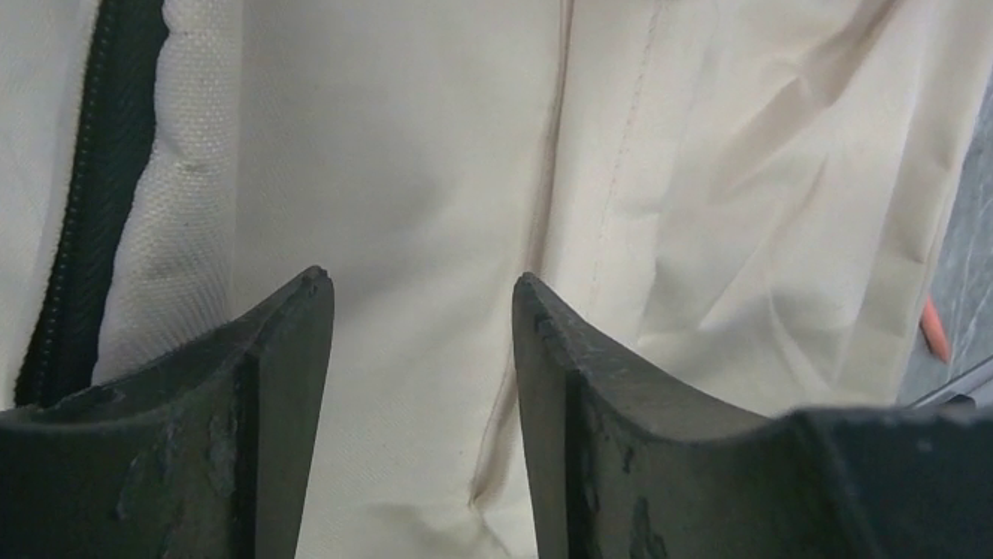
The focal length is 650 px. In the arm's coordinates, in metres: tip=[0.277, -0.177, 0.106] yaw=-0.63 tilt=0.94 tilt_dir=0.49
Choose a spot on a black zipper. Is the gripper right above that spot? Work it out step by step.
Black zipper: at (106, 141)
Going straight down, the gripper lands at: (337, 249)
Gap right in the picture ~ -0.064 m
Gap up in the picture ~ 0.030 m
Picture right, in the arm's axes = (cos(yaw), sin(yaw)) = (cos(-0.63), sin(-0.63)) = (0.808, -0.589)
Picture up, in the arm's axes = (-sin(yaw), cos(yaw)) = (0.589, 0.808)
Move = gap right * picture right + gap up * picture up = -0.064 * (0.808, -0.589) + 0.030 * (0.589, 0.808) = (-0.034, 0.062) m
Target = tip + move = (0.277, -0.177) + (-0.034, 0.062) = (0.243, -0.115) m
Distance to move = sqrt((-0.034)**2 + 0.062**2) = 0.071 m
Lined up (within 0.02 m)? 0.071 >= 0.02, so no
